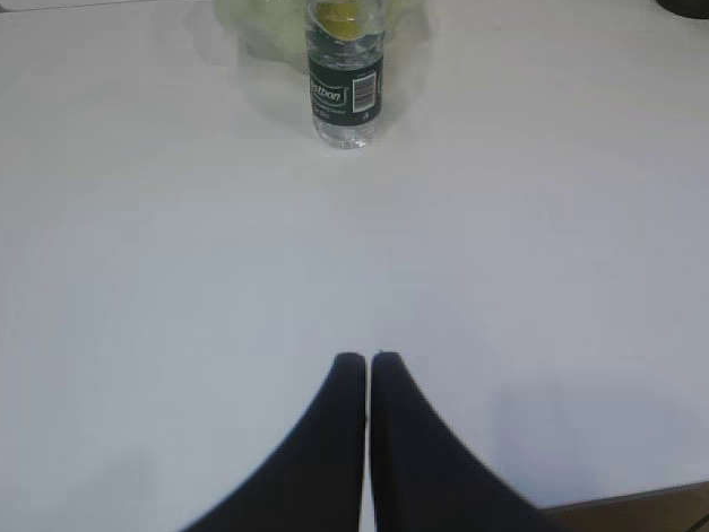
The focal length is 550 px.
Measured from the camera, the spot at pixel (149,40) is 22.5 in away.
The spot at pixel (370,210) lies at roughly 17.1 in from the camera.
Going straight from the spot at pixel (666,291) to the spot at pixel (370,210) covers 8.6 in.
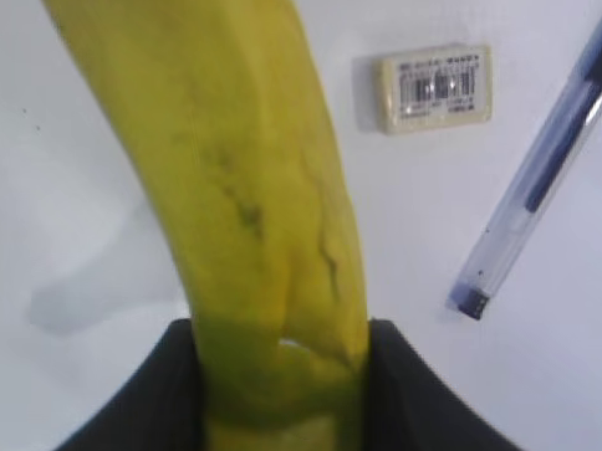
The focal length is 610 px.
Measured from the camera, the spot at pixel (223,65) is 3.1 in away.
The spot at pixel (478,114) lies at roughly 7.5 in from the camera.
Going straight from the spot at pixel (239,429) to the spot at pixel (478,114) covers 5.0 in.
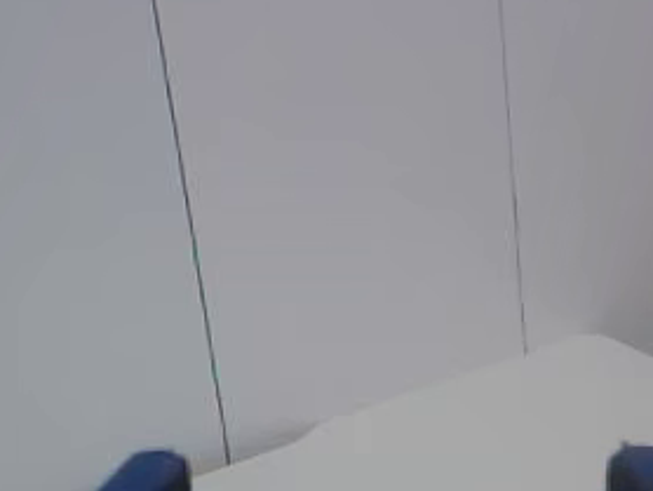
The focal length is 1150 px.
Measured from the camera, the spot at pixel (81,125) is 44.0 in away.
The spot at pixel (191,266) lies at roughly 47.6 in from the camera.
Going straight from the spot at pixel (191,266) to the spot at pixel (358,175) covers 8.3 in.
